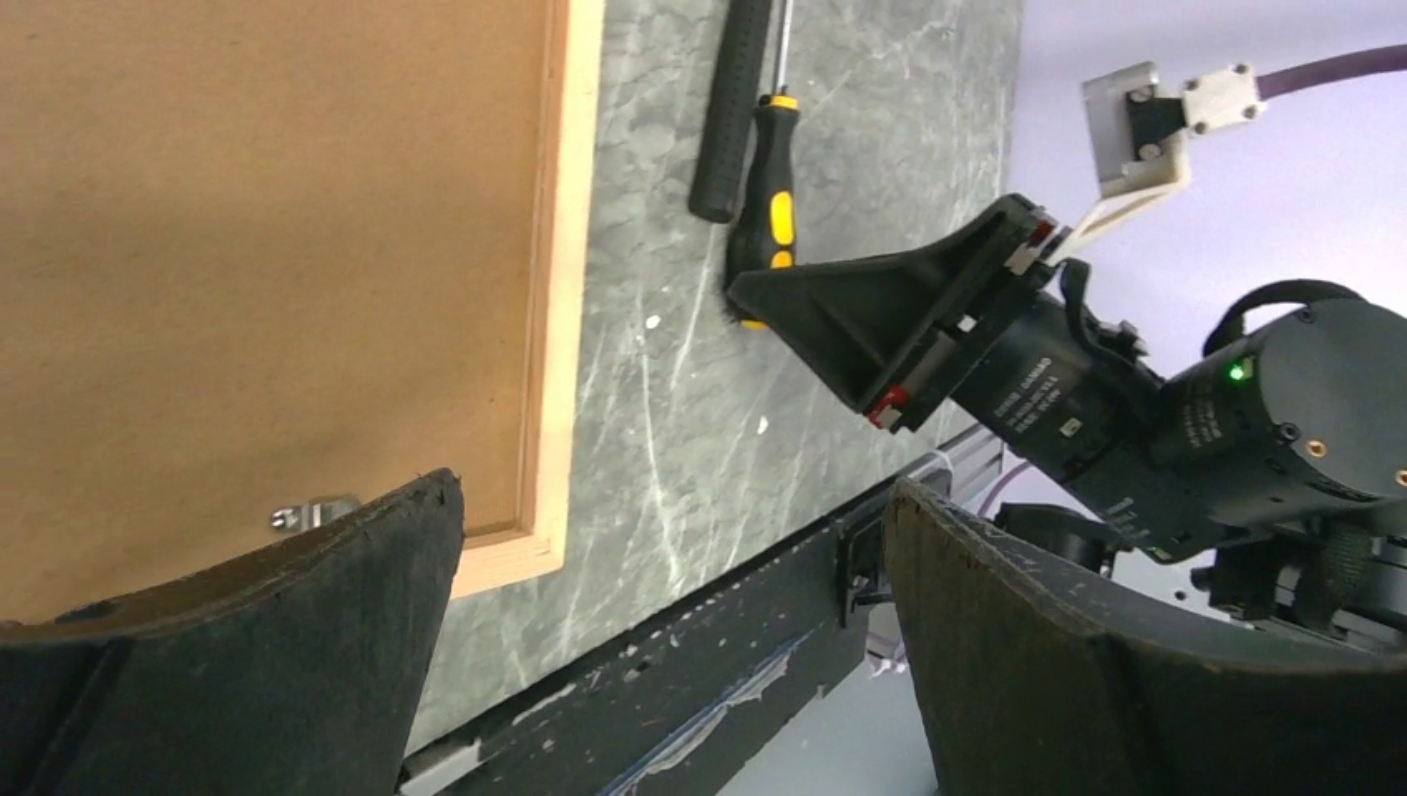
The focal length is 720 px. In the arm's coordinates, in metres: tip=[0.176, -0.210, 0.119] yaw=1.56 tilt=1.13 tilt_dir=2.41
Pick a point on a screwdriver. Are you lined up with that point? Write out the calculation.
Screwdriver: pixel (764, 232)
Spot straight below the gripper: (404, 431)
Gap right in the image ≈ 0.177 m
Gap up in the image ≈ 0.069 m
Image right, in the arm's axes = (cos(yaw), sin(yaw)) = (cos(1.56), sin(1.56)) = (0.011, 1.000)
Image up, in the arm's axes = (-sin(yaw), cos(yaw)) = (-1.000, 0.011)
Move = gap right * image right + gap up * image up = 0.177 * (0.011, 1.000) + 0.069 * (-1.000, 0.011) = (-0.067, 0.178) m
Goal = tip + move = (0.176, -0.210) + (-0.067, 0.178) = (0.109, -0.032) m
Length of the move = sqrt((-0.067)^2 + 0.178^2) = 0.190 m
Lined up (within 0.02 m)? 0.190 >= 0.02, so no
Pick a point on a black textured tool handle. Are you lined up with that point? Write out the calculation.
Black textured tool handle: pixel (745, 42)
Spot straight below the gripper: (404, 431)
Gap right in the image ≈ 0.159 m
Gap up in the image ≈ 0.148 m
Image right, in the arm's axes = (cos(yaw), sin(yaw)) = (cos(1.56), sin(1.56)) = (0.011, 1.000)
Image up, in the arm's axes = (-sin(yaw), cos(yaw)) = (-1.000, 0.011)
Move = gap right * image right + gap up * image up = 0.159 * (0.011, 1.000) + 0.148 * (-1.000, 0.011) = (-0.146, 0.161) m
Goal = tip + move = (0.176, -0.210) + (-0.146, 0.161) = (0.030, -0.049) m
Length of the move = sqrt((-0.146)^2 + 0.161^2) = 0.217 m
Lined up (within 0.02 m)? 0.217 >= 0.02, so no
